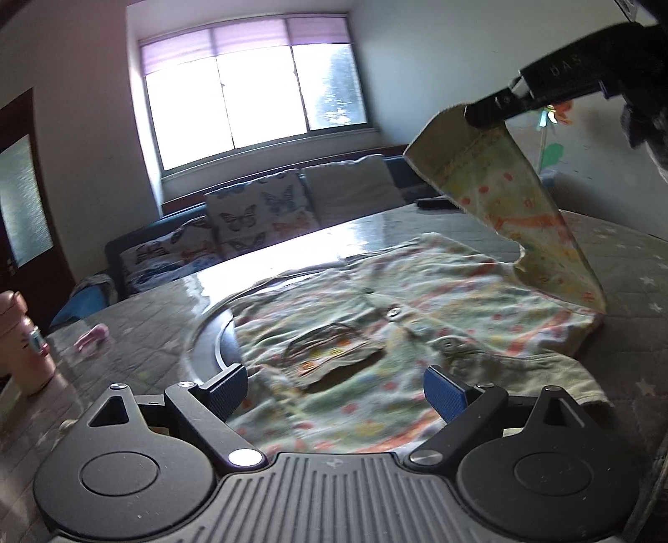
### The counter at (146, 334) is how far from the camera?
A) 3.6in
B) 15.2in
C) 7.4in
B) 15.2in

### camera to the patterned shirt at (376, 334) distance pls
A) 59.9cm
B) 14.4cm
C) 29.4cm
C) 29.4cm

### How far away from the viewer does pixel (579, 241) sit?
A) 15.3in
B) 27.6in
A) 15.3in

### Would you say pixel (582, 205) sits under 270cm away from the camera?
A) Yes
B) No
A) Yes

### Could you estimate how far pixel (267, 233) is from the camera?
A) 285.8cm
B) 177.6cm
B) 177.6cm

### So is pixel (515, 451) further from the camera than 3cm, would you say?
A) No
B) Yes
B) Yes

